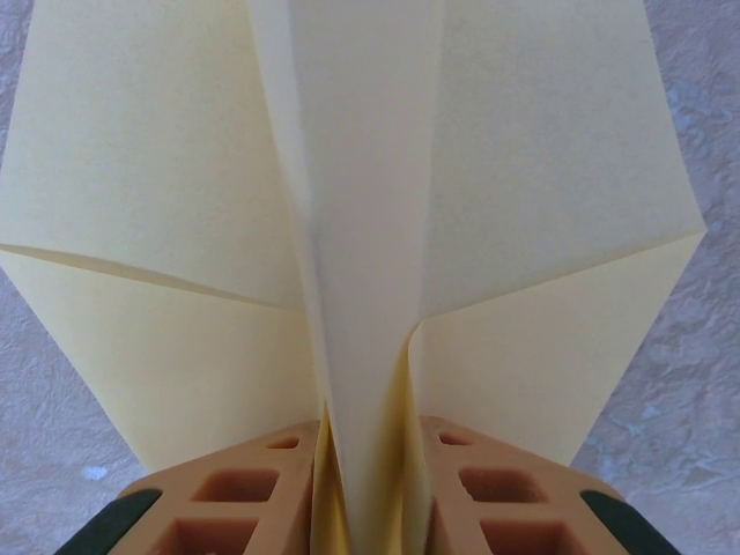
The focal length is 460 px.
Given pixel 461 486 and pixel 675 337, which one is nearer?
pixel 461 486

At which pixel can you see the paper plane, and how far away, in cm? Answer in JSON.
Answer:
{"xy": [347, 174], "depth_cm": 8.7}

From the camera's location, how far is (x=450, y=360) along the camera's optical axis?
0.089 m

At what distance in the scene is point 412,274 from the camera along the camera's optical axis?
0.288ft

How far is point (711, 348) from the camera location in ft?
0.290

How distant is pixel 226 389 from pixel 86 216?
0.045 m

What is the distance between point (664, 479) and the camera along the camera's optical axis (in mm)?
91

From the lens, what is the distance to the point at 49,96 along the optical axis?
9.0cm

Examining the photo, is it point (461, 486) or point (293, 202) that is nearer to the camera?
point (461, 486)

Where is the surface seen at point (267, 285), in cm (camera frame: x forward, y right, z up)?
(9.1, -2.0, -0.2)

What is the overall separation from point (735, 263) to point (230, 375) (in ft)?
0.333

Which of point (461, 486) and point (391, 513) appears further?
point (391, 513)

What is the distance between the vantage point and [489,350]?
0.291 feet

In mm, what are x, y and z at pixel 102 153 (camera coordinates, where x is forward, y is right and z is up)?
(90, -53, 24)

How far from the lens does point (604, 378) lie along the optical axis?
0.292ft

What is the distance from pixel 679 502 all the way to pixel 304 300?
86mm

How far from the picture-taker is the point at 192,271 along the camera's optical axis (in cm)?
9.1

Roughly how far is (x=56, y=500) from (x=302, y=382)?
0.204ft
